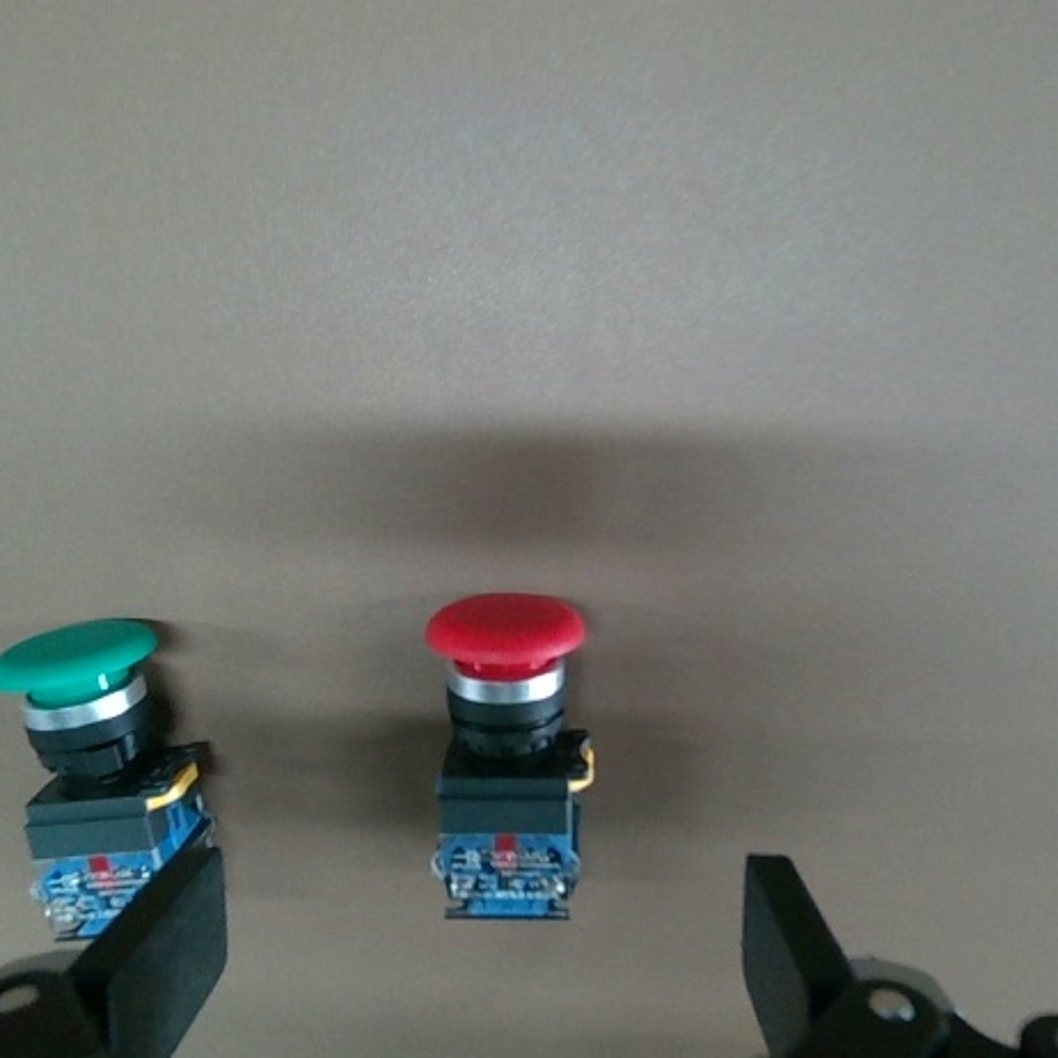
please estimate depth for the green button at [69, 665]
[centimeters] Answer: About 21.2 centimetres
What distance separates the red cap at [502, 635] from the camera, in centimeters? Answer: About 21.2 centimetres
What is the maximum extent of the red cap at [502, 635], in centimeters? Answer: About 3.8 centimetres
